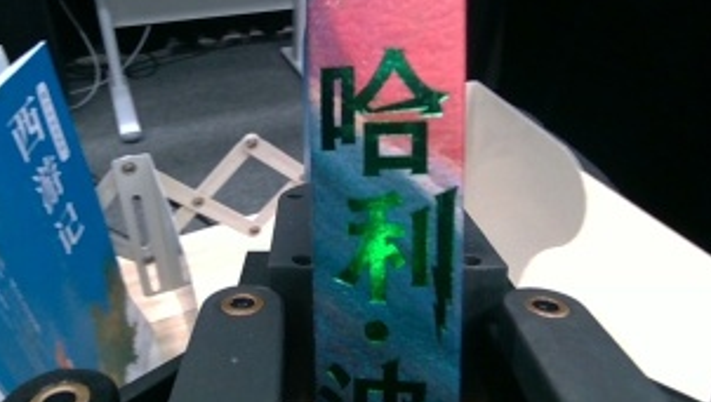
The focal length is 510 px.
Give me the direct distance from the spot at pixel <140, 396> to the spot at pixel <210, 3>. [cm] ~202.2 centimeters
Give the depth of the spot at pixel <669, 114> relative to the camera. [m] About 1.161 meters from the camera.
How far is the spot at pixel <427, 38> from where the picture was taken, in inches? Roughly 2.5 inches.
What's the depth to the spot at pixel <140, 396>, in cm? It's 6.6 centimeters away.
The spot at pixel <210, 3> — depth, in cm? Around 186.5 centimeters.
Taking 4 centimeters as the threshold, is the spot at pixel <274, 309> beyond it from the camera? yes
